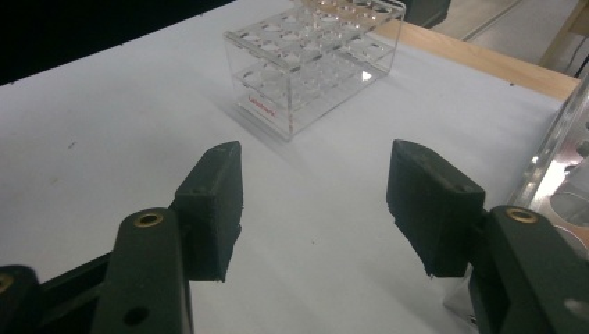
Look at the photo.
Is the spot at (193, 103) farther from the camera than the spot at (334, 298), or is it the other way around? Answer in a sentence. The spot at (193, 103) is further.
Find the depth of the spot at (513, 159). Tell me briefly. Estimated at 25.2 cm.
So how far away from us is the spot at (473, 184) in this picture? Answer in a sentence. It's 7.7 cm away.
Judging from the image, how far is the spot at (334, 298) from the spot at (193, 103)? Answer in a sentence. That's roughly 23.1 cm.
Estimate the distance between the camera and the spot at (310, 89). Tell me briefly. Around 26.3 cm.
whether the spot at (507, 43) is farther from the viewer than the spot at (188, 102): yes
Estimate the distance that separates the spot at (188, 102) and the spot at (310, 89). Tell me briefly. Best guess: 13.3 cm.
